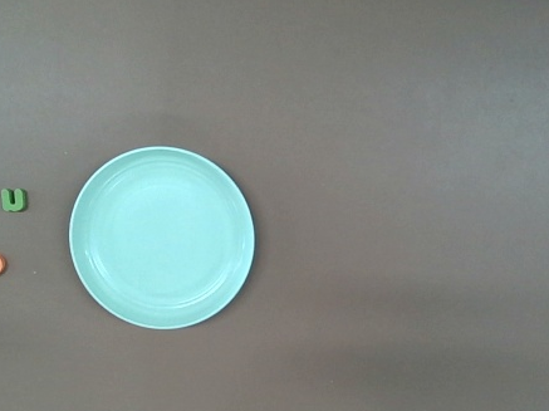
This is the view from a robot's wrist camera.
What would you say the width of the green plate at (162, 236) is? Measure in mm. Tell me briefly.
Best guess: 200 millimetres.
